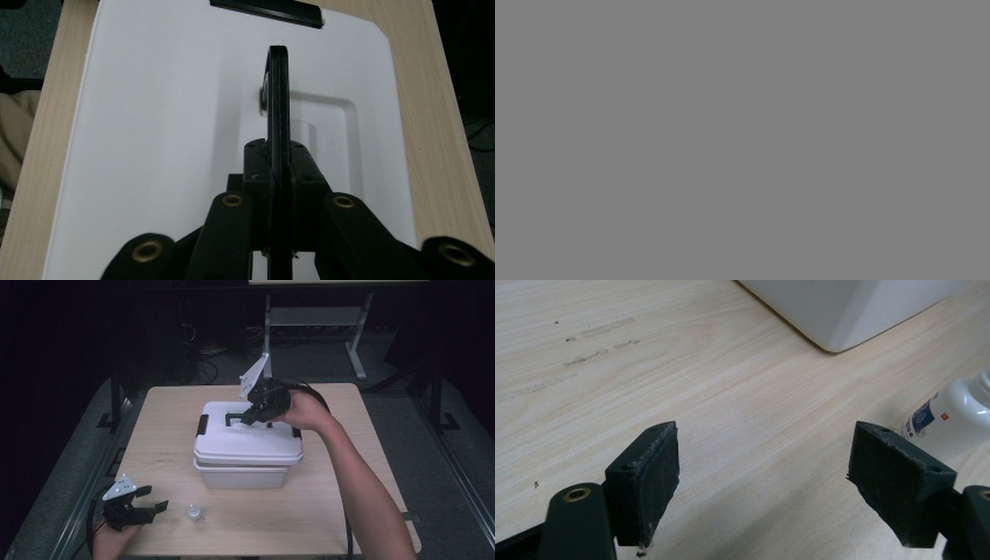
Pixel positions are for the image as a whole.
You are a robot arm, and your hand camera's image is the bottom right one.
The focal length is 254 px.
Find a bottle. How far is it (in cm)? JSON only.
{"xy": [956, 417], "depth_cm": 11.8}
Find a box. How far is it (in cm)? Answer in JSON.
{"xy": [845, 309], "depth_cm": 16.5}
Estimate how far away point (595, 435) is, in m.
0.14
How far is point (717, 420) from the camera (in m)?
0.16
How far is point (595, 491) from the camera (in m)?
0.07
